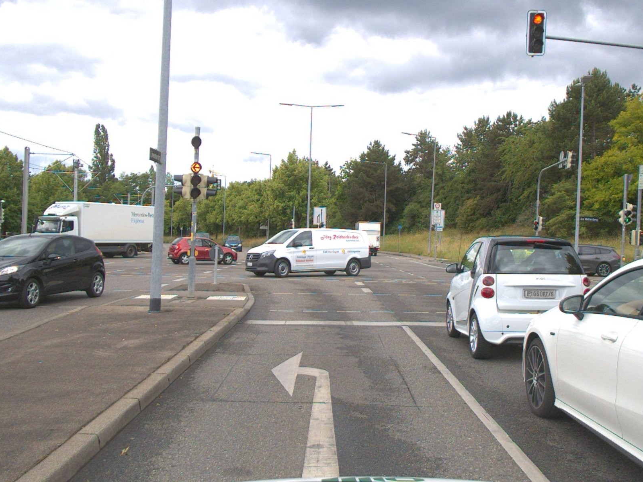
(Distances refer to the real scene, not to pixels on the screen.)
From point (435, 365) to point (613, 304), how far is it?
11.1 ft

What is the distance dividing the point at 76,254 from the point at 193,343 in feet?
26.1

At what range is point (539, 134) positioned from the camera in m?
64.8

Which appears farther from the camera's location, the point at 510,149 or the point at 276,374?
the point at 510,149

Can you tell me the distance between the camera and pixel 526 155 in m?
65.9

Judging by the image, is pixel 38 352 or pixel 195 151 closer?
pixel 38 352

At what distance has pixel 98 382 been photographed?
241 inches

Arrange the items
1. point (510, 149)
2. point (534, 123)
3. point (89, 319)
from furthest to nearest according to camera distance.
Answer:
1. point (534, 123)
2. point (510, 149)
3. point (89, 319)

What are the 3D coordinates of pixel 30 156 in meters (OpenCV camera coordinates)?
(-20.89, -5.81, 47.15)

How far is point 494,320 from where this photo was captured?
804 cm

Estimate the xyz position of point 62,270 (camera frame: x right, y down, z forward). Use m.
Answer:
(-5.65, 0.62, 14.30)

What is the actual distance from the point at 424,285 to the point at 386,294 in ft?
12.0

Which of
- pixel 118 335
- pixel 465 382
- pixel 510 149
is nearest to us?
pixel 465 382

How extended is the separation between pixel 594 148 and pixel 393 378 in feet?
190

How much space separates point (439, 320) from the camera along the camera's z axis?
480 inches

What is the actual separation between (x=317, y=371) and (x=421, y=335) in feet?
10.6

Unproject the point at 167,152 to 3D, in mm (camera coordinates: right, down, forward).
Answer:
(-2758, -1521, 11725)

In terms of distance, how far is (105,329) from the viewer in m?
9.46

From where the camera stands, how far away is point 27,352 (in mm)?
7655

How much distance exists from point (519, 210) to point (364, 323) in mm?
67551

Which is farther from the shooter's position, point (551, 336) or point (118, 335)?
point (118, 335)

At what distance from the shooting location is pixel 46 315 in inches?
480

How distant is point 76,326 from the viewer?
9.81 m
